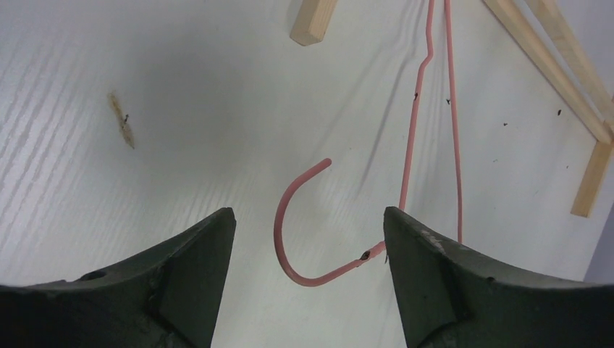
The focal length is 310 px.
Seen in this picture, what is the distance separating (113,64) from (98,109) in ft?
0.081

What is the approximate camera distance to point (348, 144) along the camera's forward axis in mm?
251

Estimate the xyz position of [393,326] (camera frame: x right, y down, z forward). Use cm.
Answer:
(8.7, 16.2, 33.2)

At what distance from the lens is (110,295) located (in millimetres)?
57

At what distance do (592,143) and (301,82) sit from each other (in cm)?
58.0

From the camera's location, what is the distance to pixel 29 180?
15.1 cm

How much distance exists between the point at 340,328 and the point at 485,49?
0.313 meters

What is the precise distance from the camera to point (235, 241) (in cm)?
21.5

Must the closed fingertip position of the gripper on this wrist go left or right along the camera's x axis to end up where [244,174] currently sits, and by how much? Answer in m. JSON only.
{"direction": "left", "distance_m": 0.043}

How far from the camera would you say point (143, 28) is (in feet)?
0.535

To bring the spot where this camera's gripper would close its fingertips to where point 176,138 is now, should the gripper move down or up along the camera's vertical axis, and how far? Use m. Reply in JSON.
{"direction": "up", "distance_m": 0.040}

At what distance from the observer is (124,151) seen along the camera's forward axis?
17.0 centimetres

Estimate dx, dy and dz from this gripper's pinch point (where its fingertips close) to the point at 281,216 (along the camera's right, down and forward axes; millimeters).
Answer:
(-21, 12, 82)

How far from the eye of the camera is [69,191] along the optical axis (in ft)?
0.525

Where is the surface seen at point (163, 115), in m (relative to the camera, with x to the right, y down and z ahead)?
(-0.084, -0.034, 0.177)

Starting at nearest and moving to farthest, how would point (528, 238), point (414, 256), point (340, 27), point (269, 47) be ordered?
1. point (414, 256)
2. point (269, 47)
3. point (340, 27)
4. point (528, 238)

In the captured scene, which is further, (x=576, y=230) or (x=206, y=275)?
(x=576, y=230)

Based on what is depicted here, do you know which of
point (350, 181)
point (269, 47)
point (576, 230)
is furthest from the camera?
point (576, 230)

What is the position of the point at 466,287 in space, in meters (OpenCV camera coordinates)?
(0.036, 0.026, 0.071)

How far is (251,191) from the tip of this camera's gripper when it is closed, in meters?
0.077

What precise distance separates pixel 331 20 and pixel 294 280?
7.80 inches

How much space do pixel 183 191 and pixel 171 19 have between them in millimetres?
97

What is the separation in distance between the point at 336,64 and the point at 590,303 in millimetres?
213

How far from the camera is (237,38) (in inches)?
7.45

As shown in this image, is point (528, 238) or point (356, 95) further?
point (528, 238)

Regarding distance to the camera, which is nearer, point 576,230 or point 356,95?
point 356,95

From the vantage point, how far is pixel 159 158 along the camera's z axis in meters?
0.180
